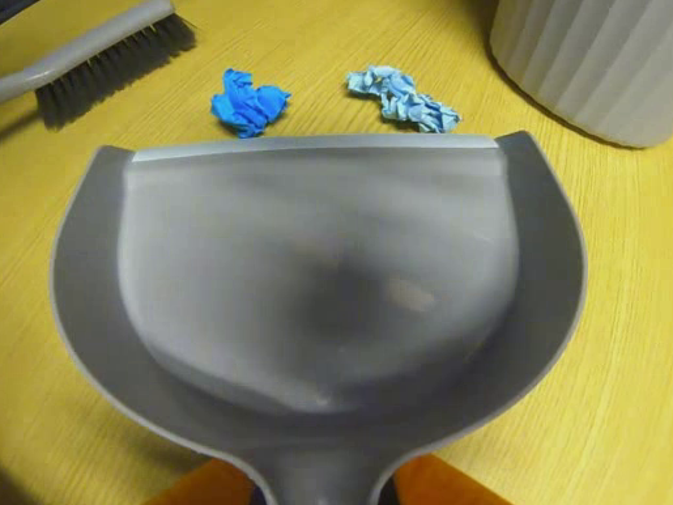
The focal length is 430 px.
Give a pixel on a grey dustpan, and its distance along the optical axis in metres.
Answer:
[316, 275], 0.169 metres

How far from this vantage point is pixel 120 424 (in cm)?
16.0

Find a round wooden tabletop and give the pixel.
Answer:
(656,327)

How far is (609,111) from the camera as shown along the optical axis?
229 millimetres

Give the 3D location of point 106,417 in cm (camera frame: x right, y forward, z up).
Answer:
(-10.8, 16.1, -8.9)

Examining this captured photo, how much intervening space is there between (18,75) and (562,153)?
1.234 ft

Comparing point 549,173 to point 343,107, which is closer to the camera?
point 549,173

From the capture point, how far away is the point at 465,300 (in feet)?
0.537

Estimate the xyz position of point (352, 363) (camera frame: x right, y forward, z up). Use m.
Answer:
(0.006, 0.155, -0.048)

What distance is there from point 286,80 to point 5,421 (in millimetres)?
306

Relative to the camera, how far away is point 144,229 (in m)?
0.172

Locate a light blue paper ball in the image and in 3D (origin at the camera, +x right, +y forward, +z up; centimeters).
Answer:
(403, 98), at (4.3, 24.9, 11.2)

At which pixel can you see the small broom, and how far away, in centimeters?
(55, 79), 21.3 centimeters

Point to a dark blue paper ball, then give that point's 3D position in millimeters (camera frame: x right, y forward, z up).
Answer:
(248, 102), at (-53, 238, 105)

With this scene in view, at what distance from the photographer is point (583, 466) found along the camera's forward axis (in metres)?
0.152

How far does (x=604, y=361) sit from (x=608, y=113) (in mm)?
189

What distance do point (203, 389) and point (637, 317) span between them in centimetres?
22.9

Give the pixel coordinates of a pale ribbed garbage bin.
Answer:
(630, 0)

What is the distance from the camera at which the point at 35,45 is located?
32.3 centimetres

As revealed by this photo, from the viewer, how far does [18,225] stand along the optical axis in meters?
0.209

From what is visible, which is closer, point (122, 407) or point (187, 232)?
point (122, 407)

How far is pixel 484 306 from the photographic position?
6.35 inches

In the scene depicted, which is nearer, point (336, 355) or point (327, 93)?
point (336, 355)
